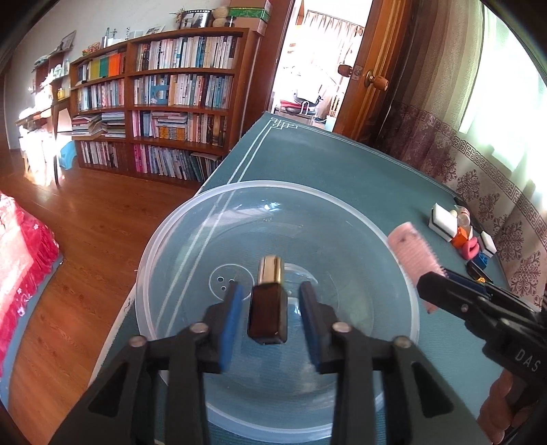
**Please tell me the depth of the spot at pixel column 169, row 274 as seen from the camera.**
Approx. 146mm.

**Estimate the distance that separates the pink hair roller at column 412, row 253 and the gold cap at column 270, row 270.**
Approx. 98mm.

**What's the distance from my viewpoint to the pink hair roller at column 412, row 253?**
Approx. 120mm.

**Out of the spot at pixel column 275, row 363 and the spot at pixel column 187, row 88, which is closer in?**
The spot at pixel column 275, row 363.

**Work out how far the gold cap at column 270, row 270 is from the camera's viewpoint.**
Approx. 124mm.

